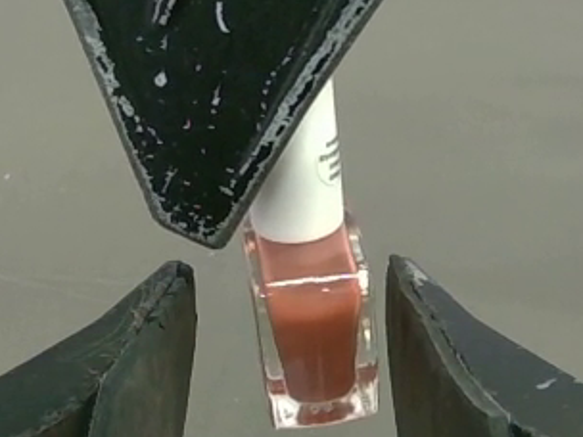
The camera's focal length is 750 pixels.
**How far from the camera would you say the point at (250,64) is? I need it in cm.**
10.2 cm

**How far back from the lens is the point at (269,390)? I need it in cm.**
13.5 cm

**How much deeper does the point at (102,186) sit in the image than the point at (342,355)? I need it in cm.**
39.1 cm

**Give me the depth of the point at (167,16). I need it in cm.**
9.9 cm

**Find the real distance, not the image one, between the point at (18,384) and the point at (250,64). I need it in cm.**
5.1 cm

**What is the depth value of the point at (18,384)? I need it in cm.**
8.8 cm

